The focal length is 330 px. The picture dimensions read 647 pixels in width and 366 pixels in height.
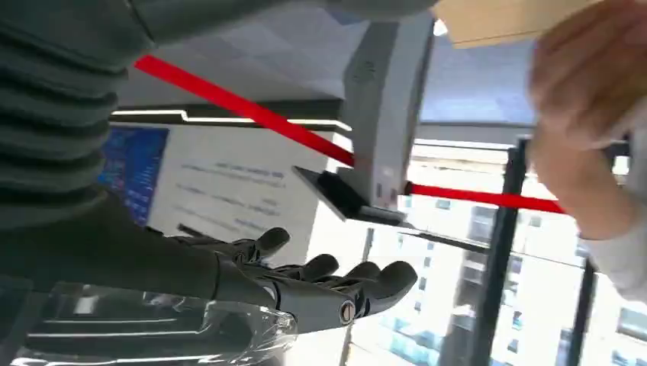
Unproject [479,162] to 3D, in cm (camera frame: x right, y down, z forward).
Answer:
(164.1, -23.9, 347.2)

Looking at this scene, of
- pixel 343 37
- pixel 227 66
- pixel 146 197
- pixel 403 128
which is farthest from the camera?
pixel 146 197

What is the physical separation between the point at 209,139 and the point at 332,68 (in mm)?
2339

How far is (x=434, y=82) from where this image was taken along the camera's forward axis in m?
2.345

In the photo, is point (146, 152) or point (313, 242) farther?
point (146, 152)

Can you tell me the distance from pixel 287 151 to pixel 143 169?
7.946 ft

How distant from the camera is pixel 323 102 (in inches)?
130.51

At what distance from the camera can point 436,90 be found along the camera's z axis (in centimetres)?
248.0

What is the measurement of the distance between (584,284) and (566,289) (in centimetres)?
13.9

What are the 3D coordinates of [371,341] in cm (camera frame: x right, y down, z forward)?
(54.4, 177.6, 373.9)

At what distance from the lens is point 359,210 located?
1025mm

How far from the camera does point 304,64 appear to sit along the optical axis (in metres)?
2.470

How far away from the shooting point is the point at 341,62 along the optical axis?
7.584ft

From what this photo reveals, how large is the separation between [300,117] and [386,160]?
241.1 cm

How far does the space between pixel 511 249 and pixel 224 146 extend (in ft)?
10.733

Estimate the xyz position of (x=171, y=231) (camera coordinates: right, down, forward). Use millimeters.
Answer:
(-1979, 597, 4259)

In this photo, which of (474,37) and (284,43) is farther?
(284,43)

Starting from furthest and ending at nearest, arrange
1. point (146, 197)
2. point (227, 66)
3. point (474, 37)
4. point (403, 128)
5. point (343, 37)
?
point (146, 197), point (227, 66), point (343, 37), point (403, 128), point (474, 37)

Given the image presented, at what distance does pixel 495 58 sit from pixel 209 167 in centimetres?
331.6

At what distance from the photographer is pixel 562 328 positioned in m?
2.753

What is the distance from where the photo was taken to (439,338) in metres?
3.327

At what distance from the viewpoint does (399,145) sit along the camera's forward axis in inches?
49.73

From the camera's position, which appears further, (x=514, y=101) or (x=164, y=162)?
(x=164, y=162)
